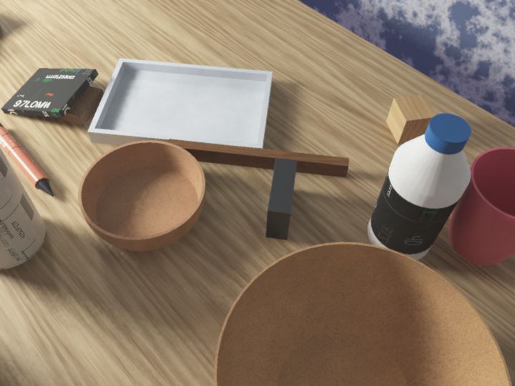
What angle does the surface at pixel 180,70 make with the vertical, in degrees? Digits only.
4

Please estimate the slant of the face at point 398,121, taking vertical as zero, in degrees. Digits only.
0

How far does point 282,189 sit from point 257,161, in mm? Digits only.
74

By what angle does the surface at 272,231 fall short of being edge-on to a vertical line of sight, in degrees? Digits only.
0

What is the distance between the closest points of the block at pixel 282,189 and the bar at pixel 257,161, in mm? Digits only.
23

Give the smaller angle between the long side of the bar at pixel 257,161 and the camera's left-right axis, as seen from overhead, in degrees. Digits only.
7

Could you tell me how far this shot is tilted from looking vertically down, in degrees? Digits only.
37

